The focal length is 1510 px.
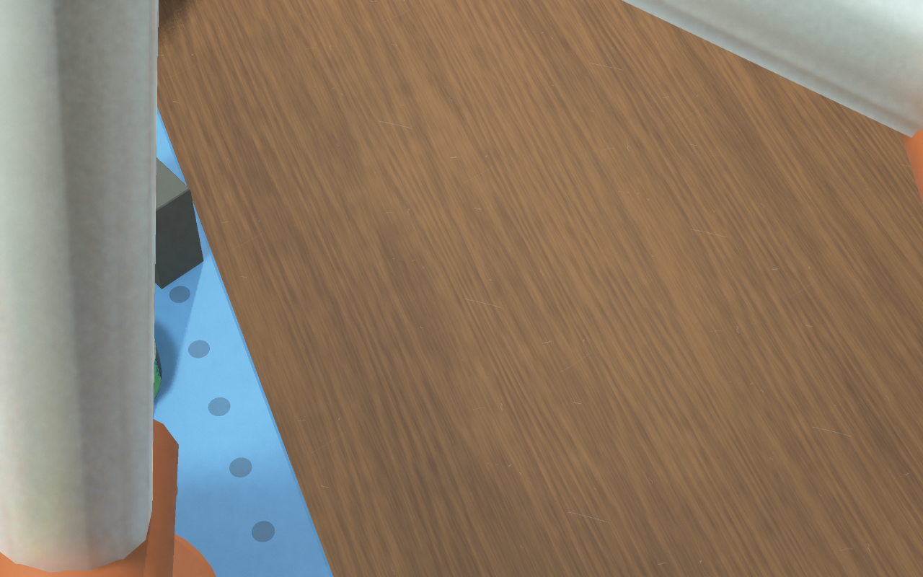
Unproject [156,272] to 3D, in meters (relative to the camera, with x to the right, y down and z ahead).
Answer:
(-0.198, -0.011, 0.977)

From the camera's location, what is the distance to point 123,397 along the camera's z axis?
586mm

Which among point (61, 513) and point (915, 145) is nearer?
point (915, 145)

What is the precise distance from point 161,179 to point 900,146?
1.207 m

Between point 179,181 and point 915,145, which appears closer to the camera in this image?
point 915,145

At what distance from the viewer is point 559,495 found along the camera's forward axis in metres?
1.591

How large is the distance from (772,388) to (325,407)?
0.497 m

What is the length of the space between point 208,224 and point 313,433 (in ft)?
1.037

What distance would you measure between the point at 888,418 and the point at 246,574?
0.984m

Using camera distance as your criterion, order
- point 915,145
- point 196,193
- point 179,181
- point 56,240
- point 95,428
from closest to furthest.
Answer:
point 915,145
point 56,240
point 95,428
point 179,181
point 196,193

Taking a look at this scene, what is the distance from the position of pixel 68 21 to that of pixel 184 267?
0.589 m

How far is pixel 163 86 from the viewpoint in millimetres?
1917

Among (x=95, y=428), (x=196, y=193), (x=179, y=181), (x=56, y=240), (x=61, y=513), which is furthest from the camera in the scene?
(x=196, y=193)

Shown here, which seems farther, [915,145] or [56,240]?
[56,240]

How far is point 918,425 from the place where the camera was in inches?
65.14

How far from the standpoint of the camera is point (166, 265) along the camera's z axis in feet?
3.206

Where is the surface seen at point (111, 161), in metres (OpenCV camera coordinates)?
(-0.109, -0.040, 0.470)

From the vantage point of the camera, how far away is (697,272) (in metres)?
1.769

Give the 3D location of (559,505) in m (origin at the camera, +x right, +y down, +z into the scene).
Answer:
(0.103, 0.228, 1.585)

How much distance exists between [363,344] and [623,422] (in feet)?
0.995

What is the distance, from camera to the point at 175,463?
763 millimetres

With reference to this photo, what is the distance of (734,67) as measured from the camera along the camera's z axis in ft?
6.448

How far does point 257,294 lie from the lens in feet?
5.684
